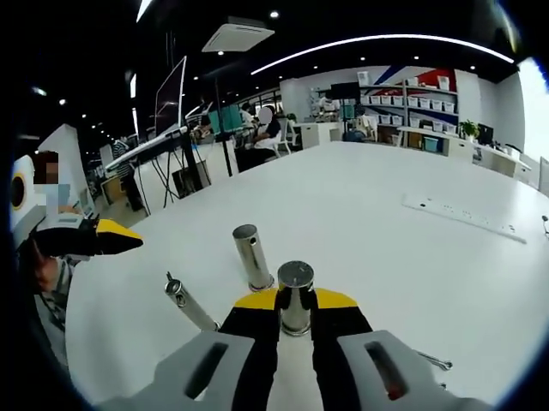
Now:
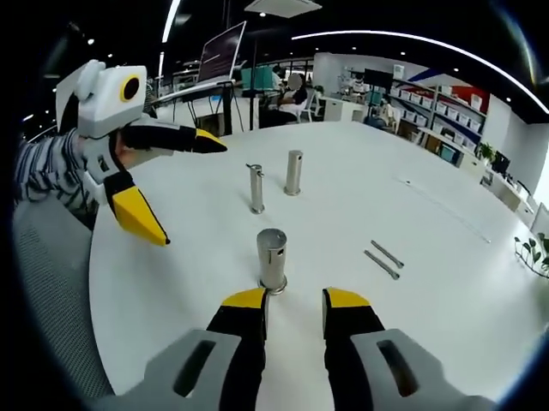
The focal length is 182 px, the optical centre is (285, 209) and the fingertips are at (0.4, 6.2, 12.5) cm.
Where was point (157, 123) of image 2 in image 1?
[60, 222]
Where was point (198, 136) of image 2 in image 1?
[99, 233]
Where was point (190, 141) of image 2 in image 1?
[96, 241]
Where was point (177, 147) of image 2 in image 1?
[87, 251]
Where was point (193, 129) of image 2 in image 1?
[94, 224]
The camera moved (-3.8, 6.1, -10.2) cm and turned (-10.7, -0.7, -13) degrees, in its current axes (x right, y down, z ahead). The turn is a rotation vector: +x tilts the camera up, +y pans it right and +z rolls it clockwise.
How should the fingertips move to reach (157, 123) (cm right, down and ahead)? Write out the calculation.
Match in image 1: (60, 222)
Lens distortion: too large to triangulate
Estimated depth ≈ 15.0 cm
Right of the camera ≈ -14.4 cm
Down from the camera ≈ -9.7 cm
From the fingertips = (right, down, depth) - fingertips = (-14.4, -9.7, 15.0) - (0.4, 6.2, 12.5) = (-14.8, -15.9, 2.5) cm
Is that point where the fingertips would close? no
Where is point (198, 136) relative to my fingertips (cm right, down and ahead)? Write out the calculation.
Match in image 1: (99, 233)
Lens distortion: too large to triangulate
Estimated depth ≈ 18.5 cm
Right of the camera ≈ -10.3 cm
Down from the camera ≈ -8.6 cm
From the fingertips = (right, down, depth) - fingertips = (-10.3, -8.6, 18.5) - (0.4, 6.2, 12.5) = (-10.7, -14.8, 6.0) cm
Is that point where the fingertips would close? no
